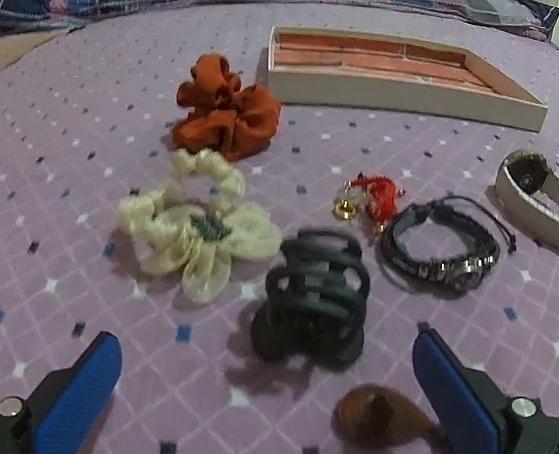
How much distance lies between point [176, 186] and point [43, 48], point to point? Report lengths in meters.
0.804 m
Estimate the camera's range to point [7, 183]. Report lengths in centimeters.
22.8 cm
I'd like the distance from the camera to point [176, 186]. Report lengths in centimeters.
19.5 cm
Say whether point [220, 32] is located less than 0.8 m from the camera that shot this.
Yes
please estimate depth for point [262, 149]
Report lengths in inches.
10.3 in
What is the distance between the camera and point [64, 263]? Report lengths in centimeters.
17.2 cm
